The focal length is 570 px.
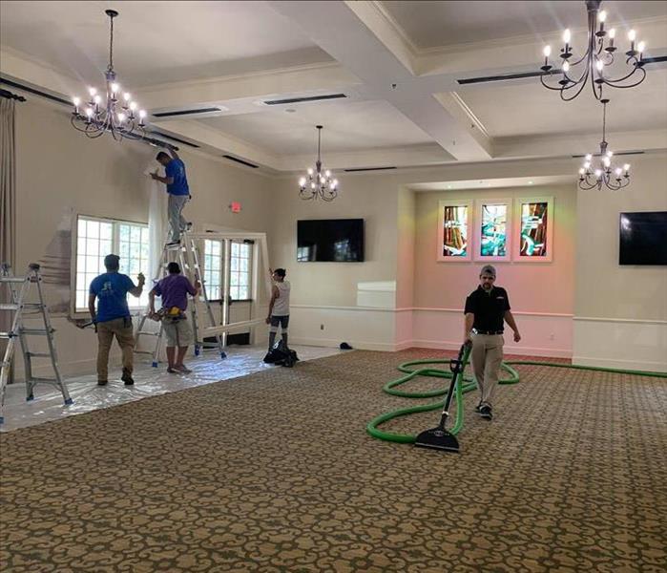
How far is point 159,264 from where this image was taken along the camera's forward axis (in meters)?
8.82

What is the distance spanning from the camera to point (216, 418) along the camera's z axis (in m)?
5.57

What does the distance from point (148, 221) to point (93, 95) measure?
3.26 m

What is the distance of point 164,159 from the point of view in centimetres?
849

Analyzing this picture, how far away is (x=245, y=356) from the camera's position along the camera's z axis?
32.4 ft

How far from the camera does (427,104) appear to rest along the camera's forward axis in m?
7.27

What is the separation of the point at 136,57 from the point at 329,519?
18.3ft

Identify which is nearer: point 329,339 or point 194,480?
point 194,480

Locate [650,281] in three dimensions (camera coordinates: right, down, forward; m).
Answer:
(5.30, -0.09, 9.59)

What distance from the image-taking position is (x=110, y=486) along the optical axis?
374cm

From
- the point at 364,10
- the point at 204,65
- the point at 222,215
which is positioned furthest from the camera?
the point at 222,215

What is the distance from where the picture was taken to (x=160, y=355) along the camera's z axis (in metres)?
9.16

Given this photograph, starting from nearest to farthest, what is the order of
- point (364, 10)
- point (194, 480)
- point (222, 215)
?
point (194, 480)
point (364, 10)
point (222, 215)

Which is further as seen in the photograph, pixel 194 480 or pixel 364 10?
pixel 364 10

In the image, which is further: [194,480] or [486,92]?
[486,92]

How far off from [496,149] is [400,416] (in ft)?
20.6

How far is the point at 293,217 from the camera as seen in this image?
12367 mm

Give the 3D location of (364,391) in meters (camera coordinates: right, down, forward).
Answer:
(0.39, 1.30, 7.10)

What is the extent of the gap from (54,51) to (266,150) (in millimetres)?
5220

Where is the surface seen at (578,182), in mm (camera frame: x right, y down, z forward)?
(4297, -1814, 10031)

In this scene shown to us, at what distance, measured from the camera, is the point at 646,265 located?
377 inches

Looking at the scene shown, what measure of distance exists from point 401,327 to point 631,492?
7.91 m

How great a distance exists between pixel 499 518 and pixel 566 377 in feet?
19.2
